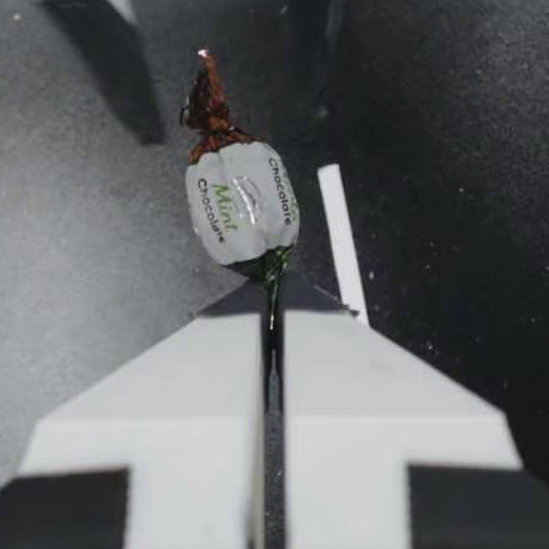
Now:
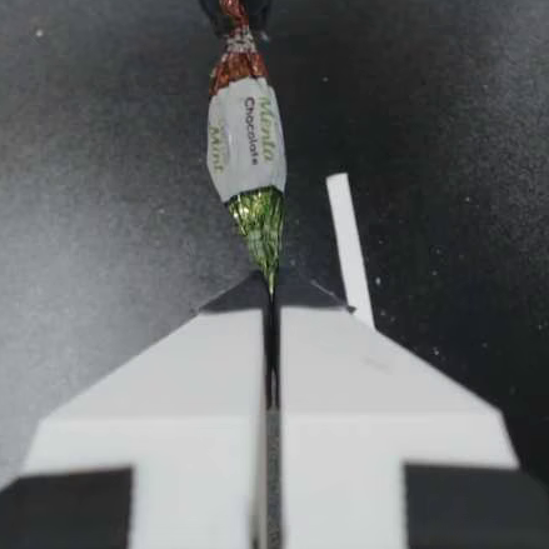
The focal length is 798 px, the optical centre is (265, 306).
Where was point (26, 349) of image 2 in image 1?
[20, 348]
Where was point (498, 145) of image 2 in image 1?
[492, 133]
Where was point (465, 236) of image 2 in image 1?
[459, 229]
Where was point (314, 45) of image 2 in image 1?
[302, 28]
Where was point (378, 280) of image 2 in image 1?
[371, 274]
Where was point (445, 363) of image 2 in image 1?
[439, 358]
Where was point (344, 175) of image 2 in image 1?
[335, 167]
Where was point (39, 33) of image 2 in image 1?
[16, 15]
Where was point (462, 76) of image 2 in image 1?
[454, 61]
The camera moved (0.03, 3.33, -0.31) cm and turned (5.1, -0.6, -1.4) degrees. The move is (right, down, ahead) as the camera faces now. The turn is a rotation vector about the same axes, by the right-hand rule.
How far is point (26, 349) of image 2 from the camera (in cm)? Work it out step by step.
In image 1: (20, 348)
Lens distortion: small
Corrected for the turn = (20, 348) rotated by (-5.1, 0.6, 1.4) degrees = (25, 414)
Disparity in y = 414 - 349 = 65 px
Pixels from centre = 414 - 306 = 108 px
Depth = (focal length * move down - pixels from centre * move ahead) / disparity = (798 * 3.33 - 108 * (-0.31)) / 65 = (2657.34 - (-33.48)) / 65 = 2690.82 / 65 = 41.4 cm
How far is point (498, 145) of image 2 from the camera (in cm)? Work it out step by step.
In image 1: (492, 133)
Lens distortion: small
Corrected for the turn = (492, 133) rotated by (-5.1, 0.6, 1.4) degrees = (501, 211)
Disparity in y = 211 - 145 = 66 px
Pixels from centre = 211 - 306 = -95 px
Depth = (focal length * move down - pixels from centre * move ahead) / disparity = (798 * 3.33 - (-95) * (-0.31)) / 66 = (2657.34 - 29.45) / 66 = 2627.89 / 66 = 39.8 cm
